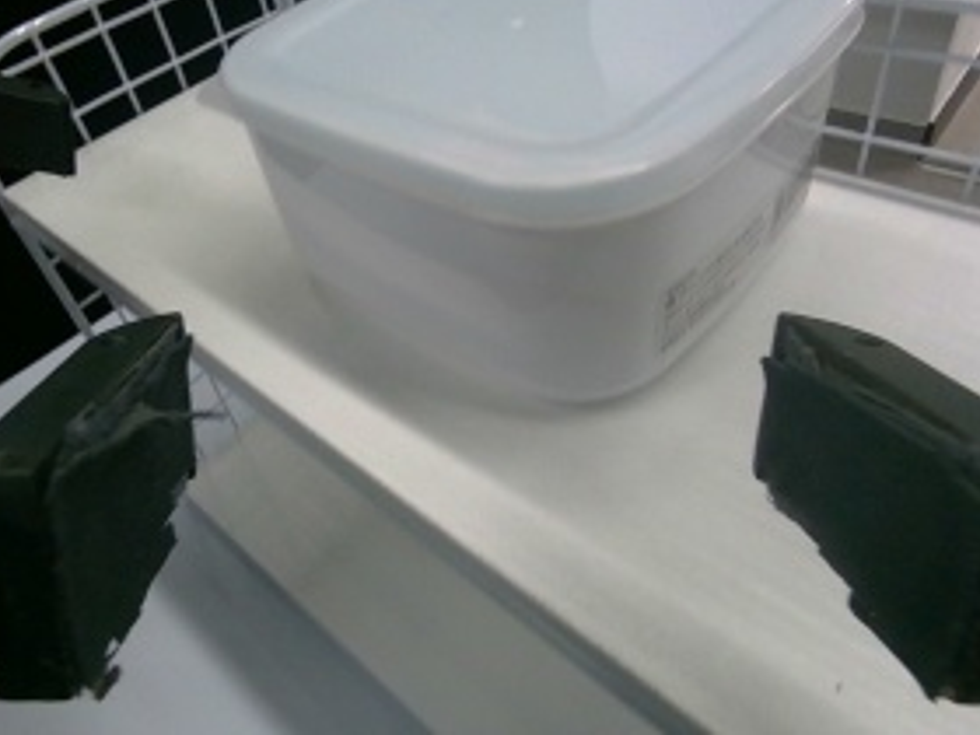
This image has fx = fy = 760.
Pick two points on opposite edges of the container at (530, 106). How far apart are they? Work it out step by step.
Physical size: about 12.9 cm
Edge pixels: (248, 135), (806, 182)
Apparent size = sqrt((806 - 248)^2 + (182 - 135)^2) = 560 px
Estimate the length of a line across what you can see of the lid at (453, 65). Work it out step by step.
Physical size: about 12.7 cm
Edge pixels: (237, 48), (795, 94)
Apparent size = sqrt((795 - 237)^2 + (94 - 48)^2) = 560 px
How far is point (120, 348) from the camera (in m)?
0.084
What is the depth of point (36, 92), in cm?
19.7
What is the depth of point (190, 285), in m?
0.229
